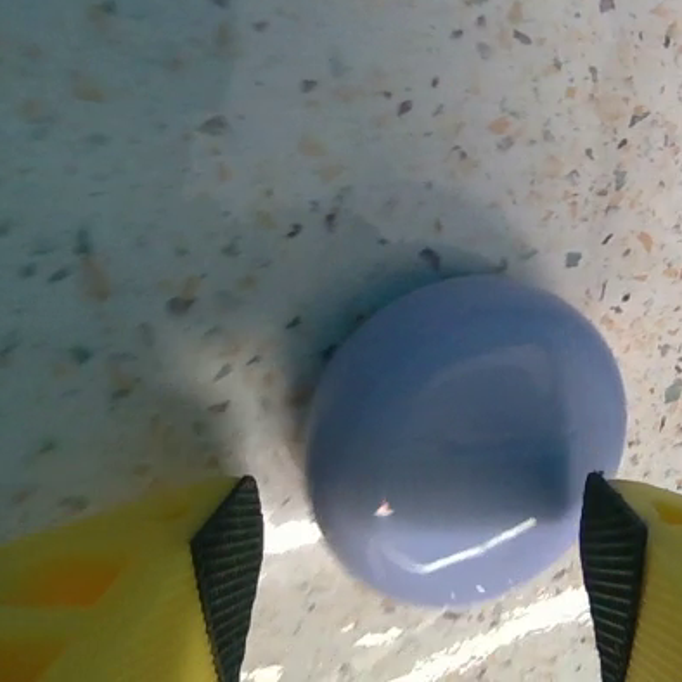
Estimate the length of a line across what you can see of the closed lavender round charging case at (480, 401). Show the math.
True size ≈ 4.7 cm
Opposite edges: (372, 586), (545, 291)
Apparent size = sqrt((545 - 372)^2 + (586 - 291)^2) = 342 px
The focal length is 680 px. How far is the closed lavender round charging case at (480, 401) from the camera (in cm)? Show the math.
Depth = focal length * true size / apparent size = 680 * 4.7 / 342 = 9.3 cm
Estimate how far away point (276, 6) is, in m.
0.083
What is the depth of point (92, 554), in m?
0.069
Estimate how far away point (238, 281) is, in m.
0.091
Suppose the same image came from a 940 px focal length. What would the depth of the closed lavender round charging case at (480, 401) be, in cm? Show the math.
Depth = focal length * true size / apparent size = 940 * 4.7 / 342 = 12.9 cm
